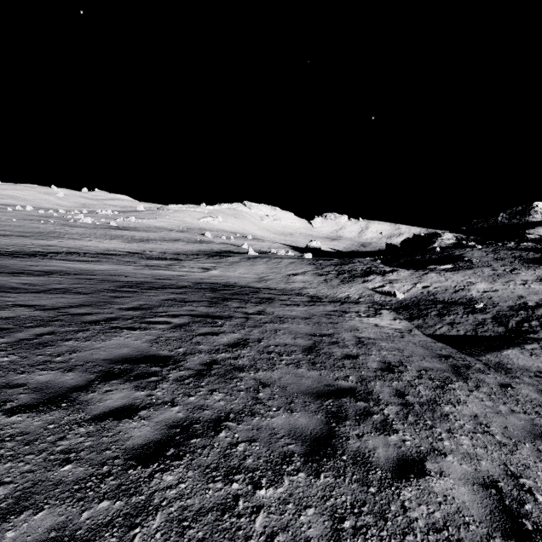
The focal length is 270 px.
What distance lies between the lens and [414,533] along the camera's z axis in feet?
8.92

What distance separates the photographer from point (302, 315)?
12389 mm

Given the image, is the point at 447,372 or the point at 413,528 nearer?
the point at 413,528

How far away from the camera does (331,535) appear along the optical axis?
102 inches

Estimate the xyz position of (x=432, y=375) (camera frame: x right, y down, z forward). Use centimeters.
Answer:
(425, 276, 719)

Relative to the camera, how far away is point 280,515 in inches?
107

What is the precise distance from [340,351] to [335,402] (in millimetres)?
3137

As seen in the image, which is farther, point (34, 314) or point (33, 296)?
point (33, 296)

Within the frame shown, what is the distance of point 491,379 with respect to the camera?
7.63 m

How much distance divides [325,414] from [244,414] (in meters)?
1.39

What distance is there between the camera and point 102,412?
4000 millimetres

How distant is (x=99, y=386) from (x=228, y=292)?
36.8ft

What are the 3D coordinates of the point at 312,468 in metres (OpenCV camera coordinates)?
(0.51, 2.46, 3.40)

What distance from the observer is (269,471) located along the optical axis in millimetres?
3263

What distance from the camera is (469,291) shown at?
20.6 m

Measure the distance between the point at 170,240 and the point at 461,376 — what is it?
167ft

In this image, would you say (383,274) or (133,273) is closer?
(133,273)

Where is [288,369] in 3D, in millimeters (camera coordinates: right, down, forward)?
(402, 2295, 6338)

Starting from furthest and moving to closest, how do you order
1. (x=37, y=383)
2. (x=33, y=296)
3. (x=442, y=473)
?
(x=33, y=296) → (x=37, y=383) → (x=442, y=473)

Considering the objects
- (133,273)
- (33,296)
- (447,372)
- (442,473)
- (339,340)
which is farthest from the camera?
(133,273)

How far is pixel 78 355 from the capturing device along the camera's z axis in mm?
5676

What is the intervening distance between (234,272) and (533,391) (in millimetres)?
21548

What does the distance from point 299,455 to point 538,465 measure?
368 centimetres
